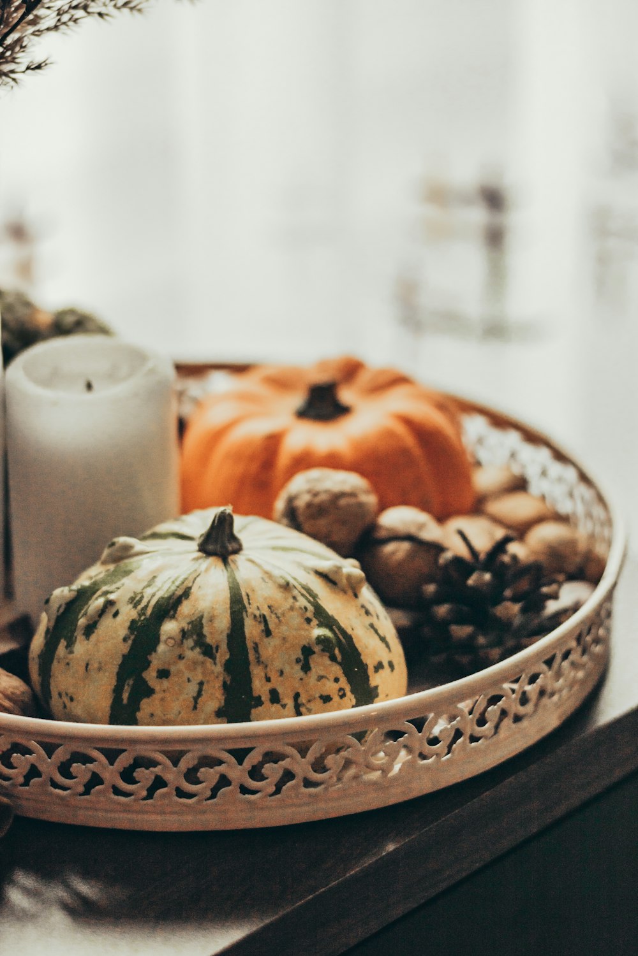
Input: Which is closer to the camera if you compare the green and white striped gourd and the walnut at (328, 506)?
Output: The green and white striped gourd.
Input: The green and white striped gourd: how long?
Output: Around 11.9 centimeters.
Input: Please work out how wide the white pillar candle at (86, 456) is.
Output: Around 6.5 centimeters.
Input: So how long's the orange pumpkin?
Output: Around 11.7 centimeters.
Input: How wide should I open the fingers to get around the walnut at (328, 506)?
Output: Around 3.8 centimeters.
